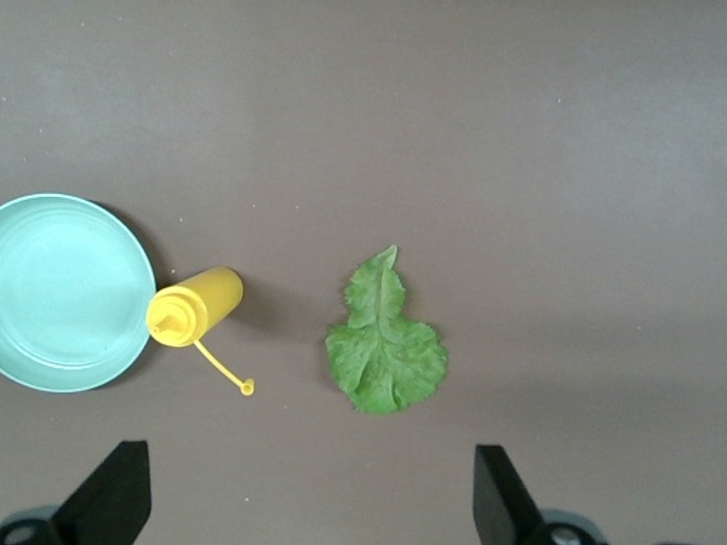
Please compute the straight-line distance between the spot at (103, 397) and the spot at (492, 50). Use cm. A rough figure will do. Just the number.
53
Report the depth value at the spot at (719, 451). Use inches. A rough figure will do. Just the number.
23
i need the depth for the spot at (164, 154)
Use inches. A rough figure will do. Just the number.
21
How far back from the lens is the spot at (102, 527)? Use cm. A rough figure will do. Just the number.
12
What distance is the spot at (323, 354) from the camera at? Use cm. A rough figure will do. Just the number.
57
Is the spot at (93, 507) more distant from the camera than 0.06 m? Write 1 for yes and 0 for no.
1
